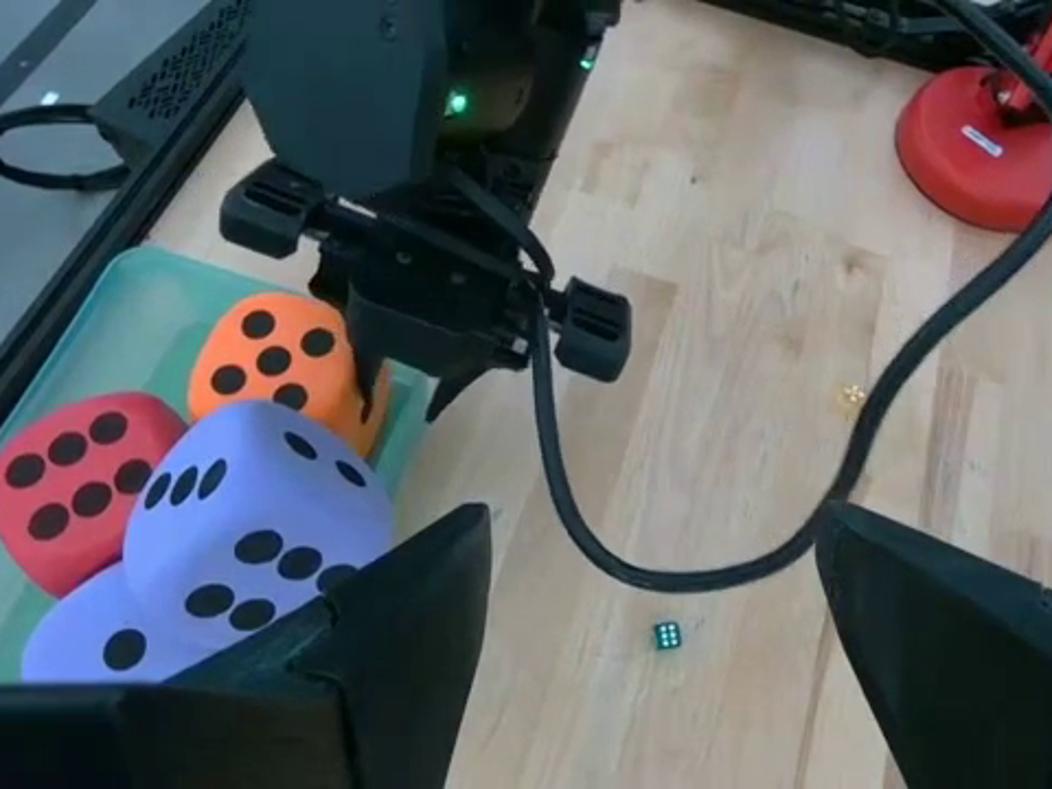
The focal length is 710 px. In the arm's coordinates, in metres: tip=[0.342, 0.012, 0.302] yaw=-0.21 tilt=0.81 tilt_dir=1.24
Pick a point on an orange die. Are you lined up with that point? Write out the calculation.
Orange die: at (281, 353)
Where the gripper would land if it went straight down: (540, 681)
Gap right in the image: about -0.140 m
Gap up in the image: about 0.146 m
Image right, in the arm's axes = (cos(yaw), sin(yaw)) = (cos(-0.21), sin(-0.21)) = (0.978, -0.208)
Image up, in the arm's axes = (-sin(yaw), cos(yaw)) = (0.208, 0.978)
Move = gap right * image right + gap up * image up = -0.140 * (0.978, -0.208) + 0.146 * (0.208, 0.978) = (-0.107, 0.172) m
Goal = tip + move = (0.342, 0.012) + (-0.107, 0.172) = (0.235, 0.184) m
Length of the move = sqrt((-0.107)^2 + 0.172^2) = 0.203 m
Lined up (within 0.02 m)? 0.203 >= 0.02, so no
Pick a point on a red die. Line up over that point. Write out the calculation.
Red die: at (71, 470)
Where the gripper would land if it went straight down: (540, 681)
Gap right in the image: about -0.222 m
Gap up in the image: about 0.082 m
Image right, in the arm's axes = (cos(yaw), sin(yaw)) = (cos(-0.21), sin(-0.21)) = (0.978, -0.208)
Image up, in the arm's axes = (-sin(yaw), cos(yaw)) = (0.208, 0.978)
Move = gap right * image right + gap up * image up = -0.222 * (0.978, -0.208) + 0.082 * (0.208, 0.978) = (-0.200, 0.126) m
Goal = tip + move = (0.342, 0.012) + (-0.200, 0.126) = (0.142, 0.138) m
Length of the move = sqrt((-0.200)^2 + 0.126^2) = 0.236 m
Lined up before the move (within 0.02 m)? 0.236 >= 0.02, so no
